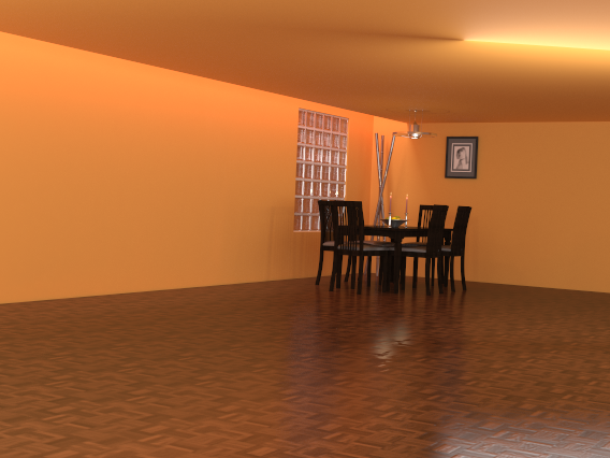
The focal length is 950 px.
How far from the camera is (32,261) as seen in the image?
6.56 meters

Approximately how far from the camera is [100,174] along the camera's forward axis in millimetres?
7098

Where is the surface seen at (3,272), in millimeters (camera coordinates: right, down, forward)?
(-2022, 292, 6343)

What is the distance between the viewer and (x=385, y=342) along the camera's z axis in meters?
5.37

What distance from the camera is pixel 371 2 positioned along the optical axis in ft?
14.7

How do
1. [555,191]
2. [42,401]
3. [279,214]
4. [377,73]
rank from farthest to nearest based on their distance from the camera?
[555,191], [279,214], [377,73], [42,401]

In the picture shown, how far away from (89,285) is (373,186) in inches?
184

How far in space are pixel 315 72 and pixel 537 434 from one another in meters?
4.13

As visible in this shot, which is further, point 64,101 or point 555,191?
point 555,191

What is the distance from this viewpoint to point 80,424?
10.2ft

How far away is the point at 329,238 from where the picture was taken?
29.9ft

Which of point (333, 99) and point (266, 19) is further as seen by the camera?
point (333, 99)

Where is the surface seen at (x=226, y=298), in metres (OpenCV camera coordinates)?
(-0.61, 0.54, 7.37)

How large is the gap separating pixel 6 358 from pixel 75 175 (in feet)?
9.17

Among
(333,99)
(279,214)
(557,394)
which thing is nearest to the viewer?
(557,394)

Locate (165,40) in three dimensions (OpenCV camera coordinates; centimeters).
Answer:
(-85, -115, 576)

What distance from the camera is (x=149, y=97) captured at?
7539mm

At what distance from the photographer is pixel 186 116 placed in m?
7.96

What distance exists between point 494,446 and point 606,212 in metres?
7.03

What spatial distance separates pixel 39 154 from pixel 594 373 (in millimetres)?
3955

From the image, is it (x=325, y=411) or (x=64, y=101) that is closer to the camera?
(x=325, y=411)

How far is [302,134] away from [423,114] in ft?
4.10

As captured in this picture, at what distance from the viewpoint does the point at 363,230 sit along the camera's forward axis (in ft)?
27.0
